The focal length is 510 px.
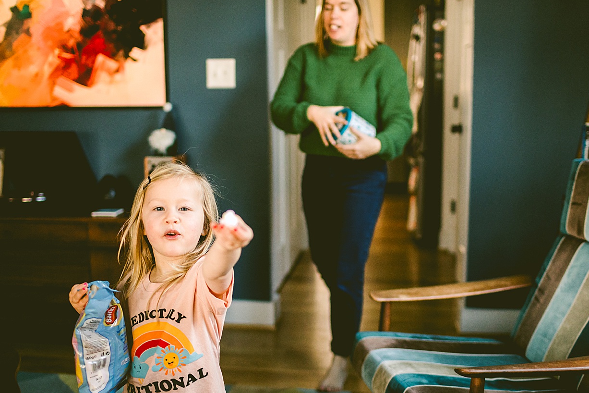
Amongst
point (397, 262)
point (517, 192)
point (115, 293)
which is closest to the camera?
point (115, 293)

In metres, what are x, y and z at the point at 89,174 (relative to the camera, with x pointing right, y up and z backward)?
(-1.06, 0.11, -2.63)

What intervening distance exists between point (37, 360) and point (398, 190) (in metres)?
5.63

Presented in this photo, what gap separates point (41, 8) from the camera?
2590 millimetres

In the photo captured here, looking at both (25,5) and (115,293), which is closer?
(115,293)

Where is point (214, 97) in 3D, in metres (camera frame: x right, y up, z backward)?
(-0.40, 0.49, -2.54)

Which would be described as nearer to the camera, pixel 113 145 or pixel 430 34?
pixel 113 145

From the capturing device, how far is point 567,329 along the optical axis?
1429 mm

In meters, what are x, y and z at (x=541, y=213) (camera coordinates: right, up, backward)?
(1.16, -0.08, -2.37)

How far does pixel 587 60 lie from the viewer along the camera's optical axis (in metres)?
2.27

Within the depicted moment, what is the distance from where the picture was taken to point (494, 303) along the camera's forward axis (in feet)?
8.12

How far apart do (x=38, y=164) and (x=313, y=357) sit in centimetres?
165

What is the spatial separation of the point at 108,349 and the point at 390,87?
136 cm

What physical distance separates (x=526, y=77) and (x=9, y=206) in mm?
2505

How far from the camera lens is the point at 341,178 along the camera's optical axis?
1856mm

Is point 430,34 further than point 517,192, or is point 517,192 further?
point 430,34

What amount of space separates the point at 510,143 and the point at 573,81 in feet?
1.25

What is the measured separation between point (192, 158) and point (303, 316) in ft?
3.41

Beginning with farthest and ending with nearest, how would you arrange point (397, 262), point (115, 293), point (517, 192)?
point (397, 262) → point (517, 192) → point (115, 293)

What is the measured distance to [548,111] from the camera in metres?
2.32

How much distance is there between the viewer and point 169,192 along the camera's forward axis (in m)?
1.00

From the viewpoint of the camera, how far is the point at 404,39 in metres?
6.71

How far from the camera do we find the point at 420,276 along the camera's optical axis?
345 cm
